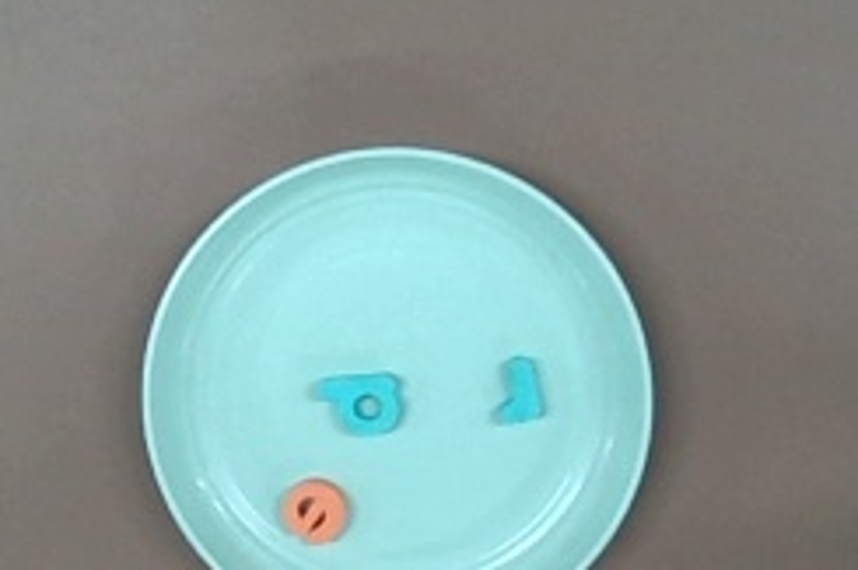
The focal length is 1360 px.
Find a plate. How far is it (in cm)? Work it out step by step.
Location: (390, 330)
Endpoints: (145, 398), (649, 398)
Apparent size = 649 − 145 = 504 px
Physical size ≈ 19.8 cm
Depth = focal length × physical size / apparent size = 1360 × 19.8 / 504 = 53.4 cm
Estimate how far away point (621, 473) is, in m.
0.532
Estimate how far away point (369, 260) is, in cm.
53.9
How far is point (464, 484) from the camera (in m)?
0.553
